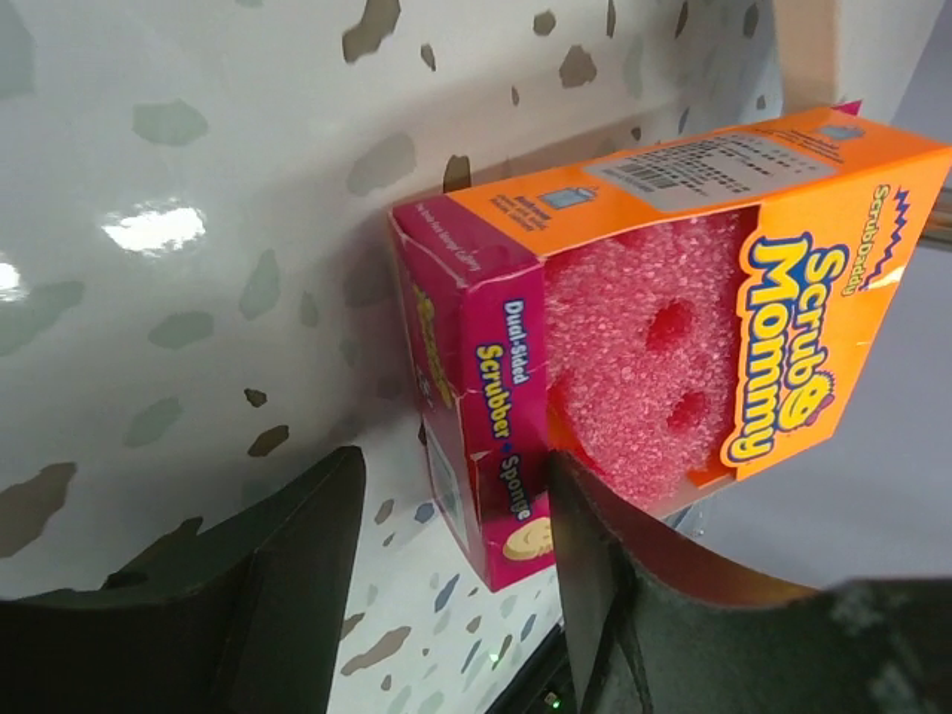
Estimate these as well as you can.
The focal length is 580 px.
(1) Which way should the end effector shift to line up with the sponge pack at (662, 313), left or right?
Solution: Right.
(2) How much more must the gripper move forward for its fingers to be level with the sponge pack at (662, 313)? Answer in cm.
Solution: Approximately 1.7 centimeters.
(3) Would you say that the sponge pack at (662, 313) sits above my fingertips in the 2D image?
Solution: Yes.
